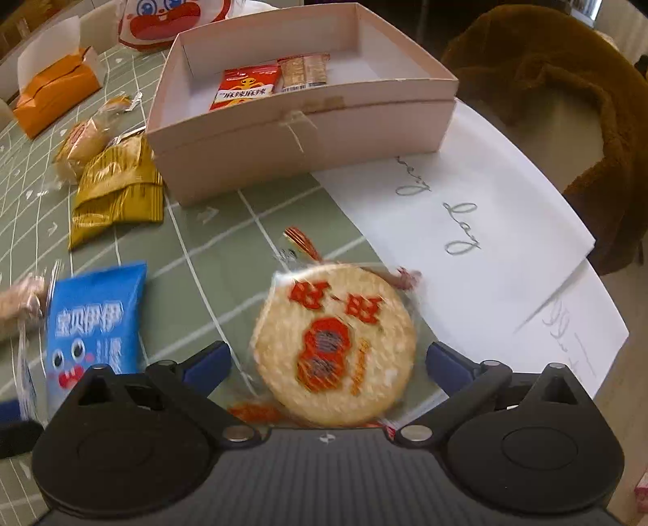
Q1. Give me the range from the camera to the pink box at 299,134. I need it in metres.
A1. 0.167m

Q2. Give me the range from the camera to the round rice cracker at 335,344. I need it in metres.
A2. 0.118m

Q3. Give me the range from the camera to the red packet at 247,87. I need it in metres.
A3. 0.237m

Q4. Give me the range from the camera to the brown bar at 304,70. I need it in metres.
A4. 0.228m

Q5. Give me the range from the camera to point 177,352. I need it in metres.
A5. 0.148m

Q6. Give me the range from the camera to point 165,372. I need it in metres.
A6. 0.080m

